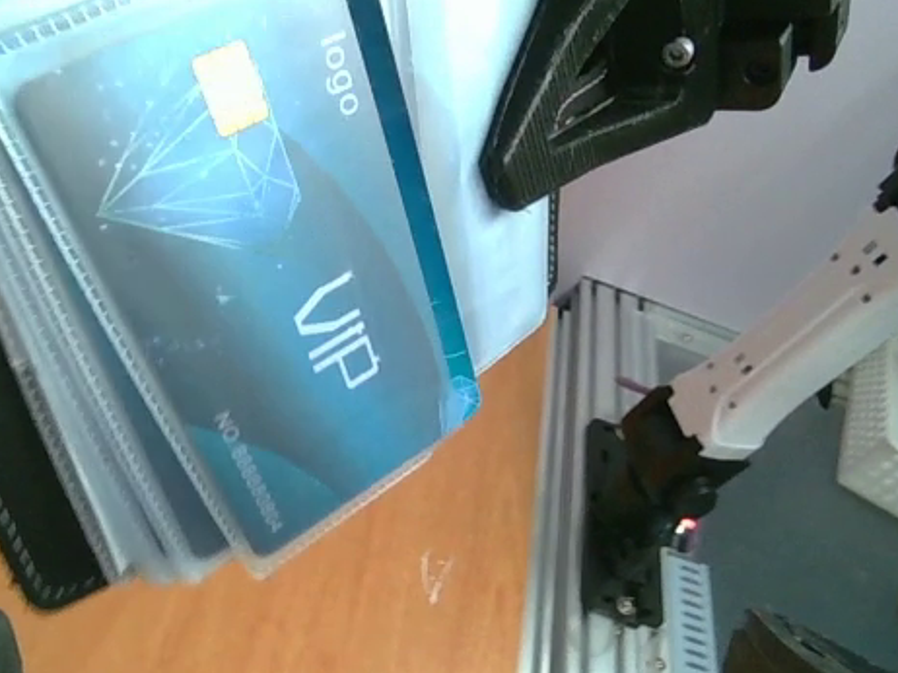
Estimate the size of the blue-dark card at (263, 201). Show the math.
Physical size ≈ 8.0 cm
Opposite edges: (180, 19), (389, 475)
Apparent size = √((389 - 180)² + (475 - 19)²) = 502 px
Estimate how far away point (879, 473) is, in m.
0.742
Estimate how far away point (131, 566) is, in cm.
11.7
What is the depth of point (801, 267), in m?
0.813
